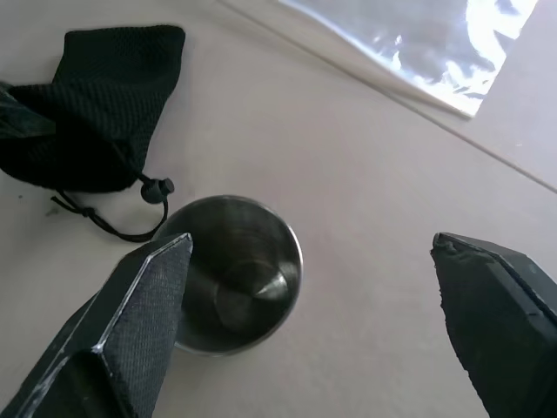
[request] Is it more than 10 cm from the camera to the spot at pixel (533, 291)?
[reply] No.
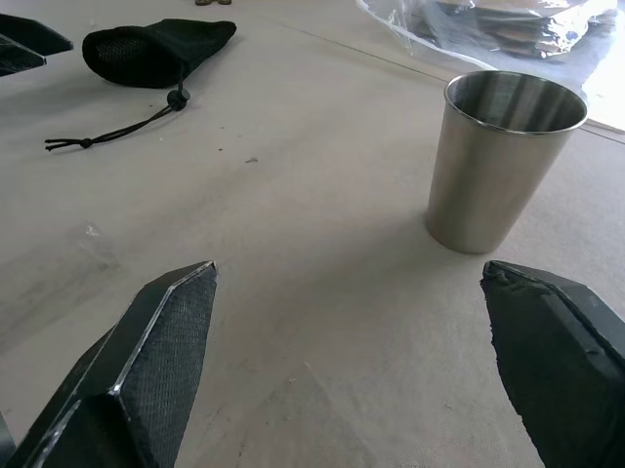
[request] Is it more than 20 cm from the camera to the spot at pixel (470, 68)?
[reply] Yes.
